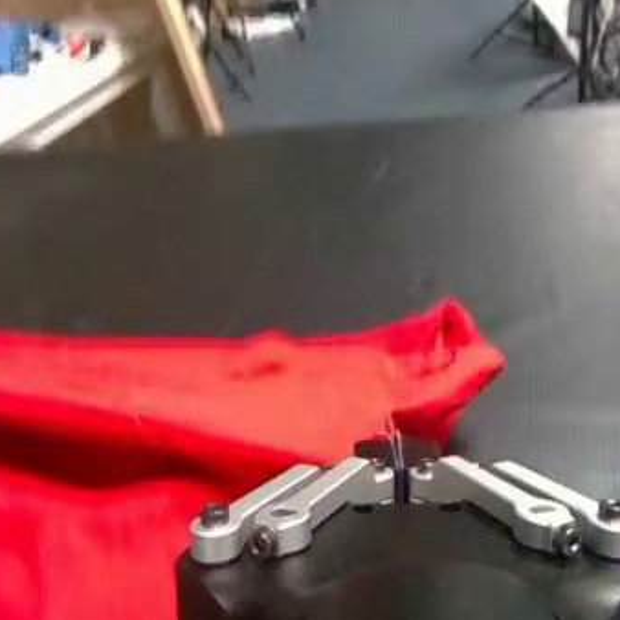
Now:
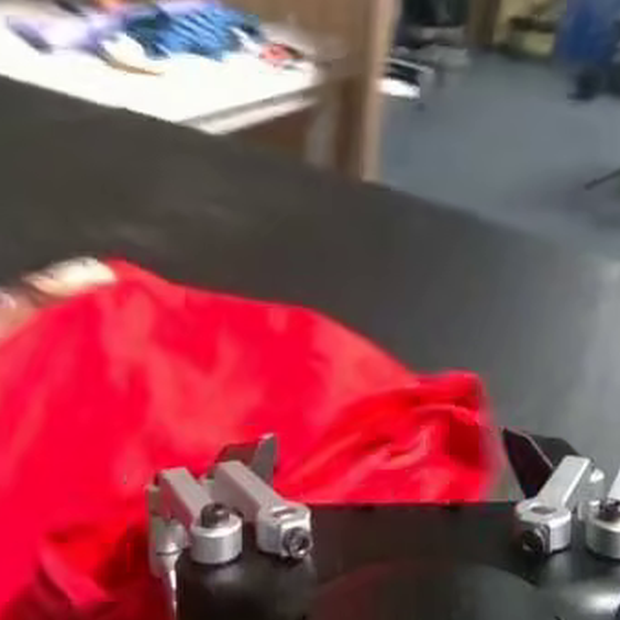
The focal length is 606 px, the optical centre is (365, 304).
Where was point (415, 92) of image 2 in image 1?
[295, 22]
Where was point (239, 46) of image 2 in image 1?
[40, 53]
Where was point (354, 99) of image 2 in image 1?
[174, 61]
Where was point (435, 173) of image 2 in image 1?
[329, 94]
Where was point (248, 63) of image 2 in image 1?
[56, 65]
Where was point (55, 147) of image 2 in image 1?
out of view
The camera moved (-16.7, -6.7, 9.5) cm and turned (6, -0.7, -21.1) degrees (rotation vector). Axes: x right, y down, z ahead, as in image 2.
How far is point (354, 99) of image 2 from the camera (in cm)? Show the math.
In image 1: (174, 61)
Lens distortion: small
With the camera's turn undone = (174, 61) rotated by (-6, 0.7, 21.1) degrees = (274, 83)
Shift in x = 274 - 354 = -80 px
Pixels from centre = 274 - 365 = -91 px
Depth = (focal length * move right - pixels from centre * move ahead) / shift = (606 * (-16.7) - (-91) * 9.5) / (-80) = (-10120.2 - (-864.5)) / (-80) = -9255.7 / (-80) = 115.7 cm
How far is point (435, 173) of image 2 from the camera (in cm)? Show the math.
In image 1: (329, 94)
Lens distortion: small
With the camera's turn undone = (329, 94) rotated by (-6, 0.7, 21.1) degrees = (402, 164)
Shift in x = 402 - 435 = -33 px
Pixels from centre = 402 - 365 = 37 px
Depth = (focal length * move right - pixels from centre * move ahead) / shift = (606 * (-16.7) - 37 * 9.5) / (-33) = (-10120.2 - 351.5) / (-33) = -10471.7 / (-33) = 317.3 cm
